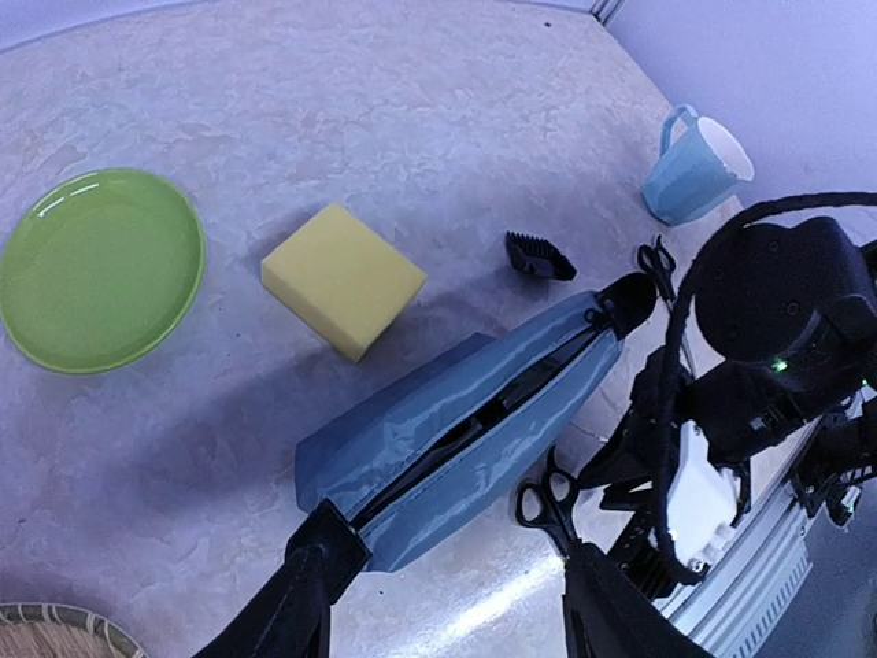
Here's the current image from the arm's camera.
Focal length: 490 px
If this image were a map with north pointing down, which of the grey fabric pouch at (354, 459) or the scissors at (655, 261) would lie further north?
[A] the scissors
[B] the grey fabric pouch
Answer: B
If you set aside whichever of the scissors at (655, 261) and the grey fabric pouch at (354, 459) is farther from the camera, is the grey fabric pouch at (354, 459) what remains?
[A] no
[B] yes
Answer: B
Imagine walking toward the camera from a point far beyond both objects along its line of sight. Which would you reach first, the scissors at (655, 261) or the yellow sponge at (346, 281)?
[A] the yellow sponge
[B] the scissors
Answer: B
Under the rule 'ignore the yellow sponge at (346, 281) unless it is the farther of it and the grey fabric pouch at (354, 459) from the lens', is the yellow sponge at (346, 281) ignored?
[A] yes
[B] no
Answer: B
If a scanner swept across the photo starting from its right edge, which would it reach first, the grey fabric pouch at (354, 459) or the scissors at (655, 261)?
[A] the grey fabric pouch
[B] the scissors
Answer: B
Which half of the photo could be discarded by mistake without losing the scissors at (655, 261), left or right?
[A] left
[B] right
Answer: A
